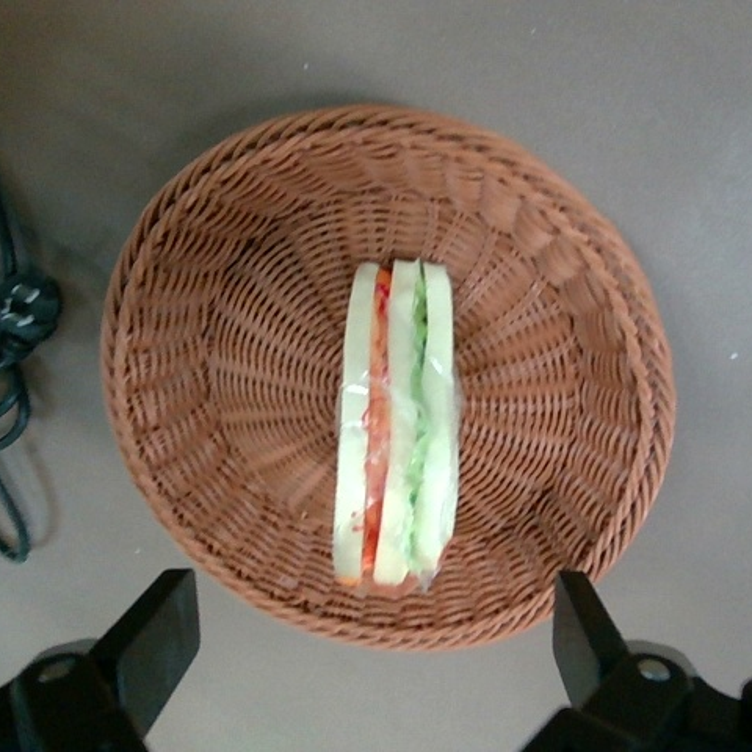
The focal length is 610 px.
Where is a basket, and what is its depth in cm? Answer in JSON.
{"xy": [220, 314], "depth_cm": 34.5}
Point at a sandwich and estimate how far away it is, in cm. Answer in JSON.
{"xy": [394, 447], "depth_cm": 26.1}
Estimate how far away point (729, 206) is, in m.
0.295
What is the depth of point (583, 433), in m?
0.328
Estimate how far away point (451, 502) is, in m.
0.275
